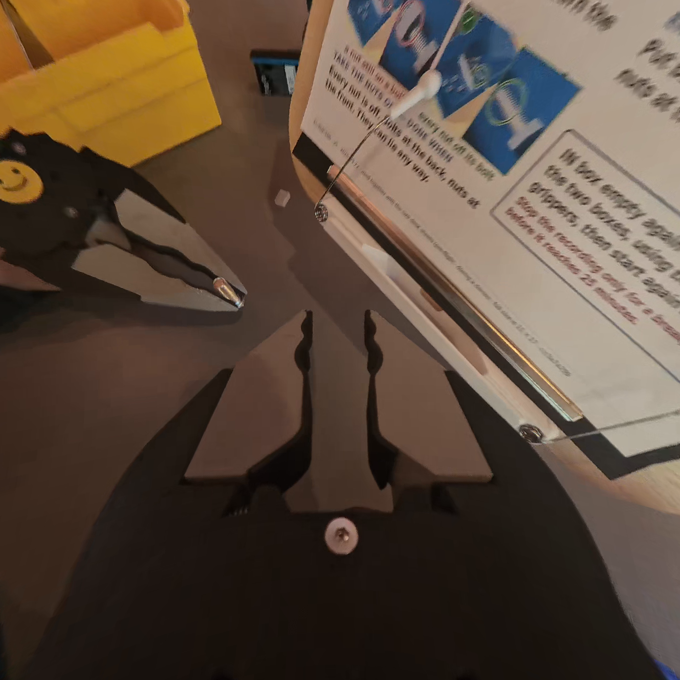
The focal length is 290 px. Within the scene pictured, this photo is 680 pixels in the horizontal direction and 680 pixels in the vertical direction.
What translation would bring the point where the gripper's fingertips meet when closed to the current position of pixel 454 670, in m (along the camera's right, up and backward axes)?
(0.015, -0.057, 0.116)

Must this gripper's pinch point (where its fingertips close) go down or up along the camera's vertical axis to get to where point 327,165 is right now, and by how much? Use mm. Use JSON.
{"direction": "up", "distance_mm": 109}

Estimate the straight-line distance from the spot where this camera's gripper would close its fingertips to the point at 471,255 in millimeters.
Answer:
82

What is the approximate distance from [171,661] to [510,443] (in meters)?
0.07

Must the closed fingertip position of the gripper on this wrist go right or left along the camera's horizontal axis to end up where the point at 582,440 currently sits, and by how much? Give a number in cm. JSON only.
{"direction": "right", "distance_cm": 13.4}

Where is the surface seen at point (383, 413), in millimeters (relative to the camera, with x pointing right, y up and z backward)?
(12, -20, -79)

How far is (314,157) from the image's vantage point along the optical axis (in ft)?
0.67

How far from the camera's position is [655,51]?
9.5cm

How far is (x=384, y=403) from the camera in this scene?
0.269 ft

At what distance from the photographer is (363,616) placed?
0.135 feet

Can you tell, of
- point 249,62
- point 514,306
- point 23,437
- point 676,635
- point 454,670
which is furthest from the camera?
point 249,62

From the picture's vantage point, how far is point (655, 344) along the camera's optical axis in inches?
4.89

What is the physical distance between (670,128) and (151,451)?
7.53 inches

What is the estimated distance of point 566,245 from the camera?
131 millimetres

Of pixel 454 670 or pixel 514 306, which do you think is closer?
pixel 454 670

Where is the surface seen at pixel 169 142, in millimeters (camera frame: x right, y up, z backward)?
(-194, 226, -326)

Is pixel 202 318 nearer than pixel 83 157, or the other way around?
pixel 83 157

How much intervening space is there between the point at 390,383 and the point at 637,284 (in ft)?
0.39

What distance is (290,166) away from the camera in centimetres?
32.6

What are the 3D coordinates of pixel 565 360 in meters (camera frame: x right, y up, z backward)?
(0.118, -0.010, -0.149)

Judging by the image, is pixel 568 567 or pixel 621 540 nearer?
pixel 568 567

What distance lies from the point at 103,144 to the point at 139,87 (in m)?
0.07

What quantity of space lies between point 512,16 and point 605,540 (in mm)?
337

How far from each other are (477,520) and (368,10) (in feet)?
0.74

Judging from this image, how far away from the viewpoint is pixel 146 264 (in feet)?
0.65

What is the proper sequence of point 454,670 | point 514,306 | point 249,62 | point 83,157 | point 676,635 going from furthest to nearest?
1. point 249,62
2. point 676,635
3. point 83,157
4. point 514,306
5. point 454,670

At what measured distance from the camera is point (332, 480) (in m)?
0.24
